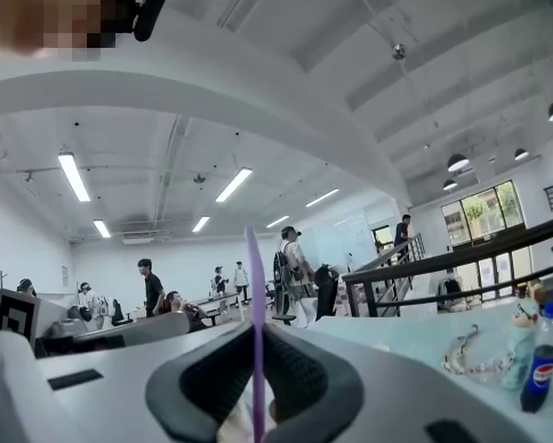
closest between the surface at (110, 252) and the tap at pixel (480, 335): no tap in view
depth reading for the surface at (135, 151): 7 feet
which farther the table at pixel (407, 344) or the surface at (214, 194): the surface at (214, 194)
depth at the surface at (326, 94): 9 feet
